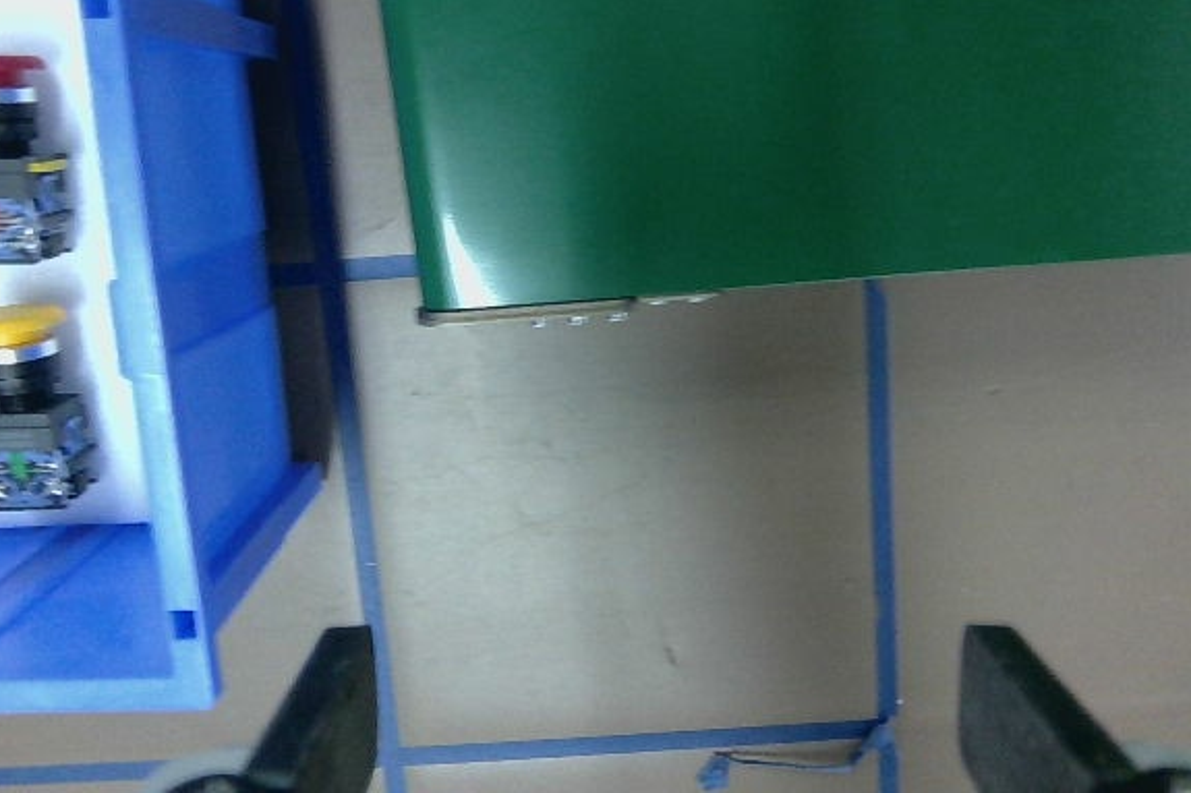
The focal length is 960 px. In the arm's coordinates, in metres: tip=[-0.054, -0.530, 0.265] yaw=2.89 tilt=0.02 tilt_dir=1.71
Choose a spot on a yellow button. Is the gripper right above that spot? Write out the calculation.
Yellow button: at (27, 321)
Going straight down, the gripper lands at: (630, 350)
Error right in the picture: about -0.233 m
Error up in the picture: about 0.027 m
Picture right, in the arm's axes = (cos(yaw), sin(yaw)) = (cos(2.89), sin(2.89)) = (-0.969, 0.249)
Picture up, in the arm's axes = (-sin(yaw), cos(yaw)) = (-0.249, -0.969)
Move = error right * picture right + error up * picture up = -0.233 * (-0.969, 0.249) + 0.027 * (-0.249, -0.969) = (0.219, -0.084) m
Target = tip + move = (-0.054, -0.530) + (0.219, -0.084) = (0.165, -0.614) m
Distance to move = sqrt(0.219^2 + (-0.084)^2) = 0.235 m
Lined up (within 0.02 m)? 0.235 >= 0.02, so no
